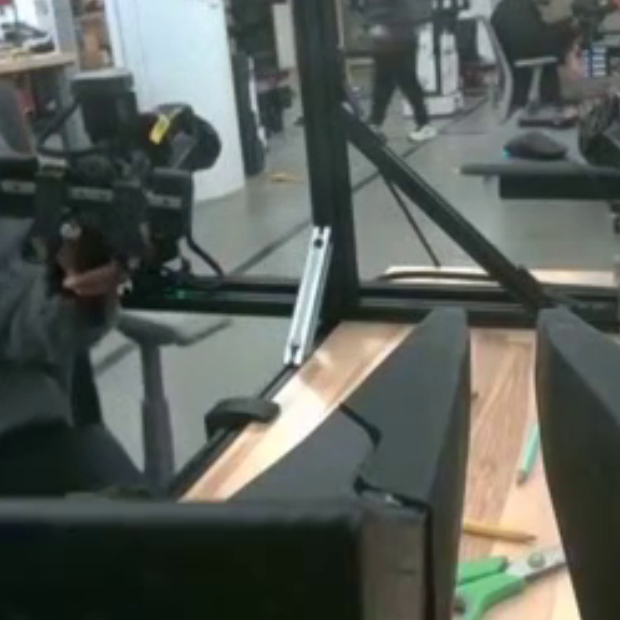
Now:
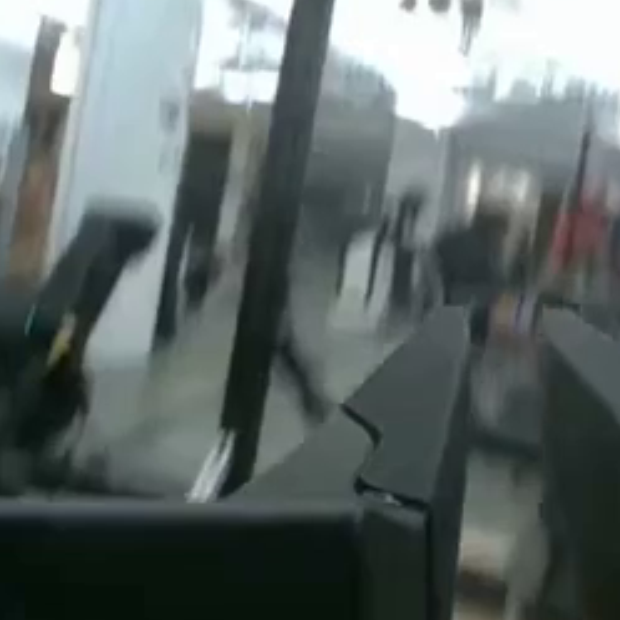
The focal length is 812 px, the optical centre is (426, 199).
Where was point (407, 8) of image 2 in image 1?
out of view
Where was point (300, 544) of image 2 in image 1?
on the gripper
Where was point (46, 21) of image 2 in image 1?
out of view
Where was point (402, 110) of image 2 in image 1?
out of view
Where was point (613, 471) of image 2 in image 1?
on the gripper
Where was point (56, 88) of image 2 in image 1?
out of view
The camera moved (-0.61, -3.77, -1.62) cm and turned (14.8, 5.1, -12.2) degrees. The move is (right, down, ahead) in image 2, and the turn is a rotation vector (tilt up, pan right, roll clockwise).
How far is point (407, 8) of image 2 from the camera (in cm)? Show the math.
In image 1: out of view, so can't triangulate
Depth ≈ 425.2 cm
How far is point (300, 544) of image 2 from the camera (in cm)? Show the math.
In image 1: it moves with the camera, so can't triangulate
Depth ≈ 3.5 cm
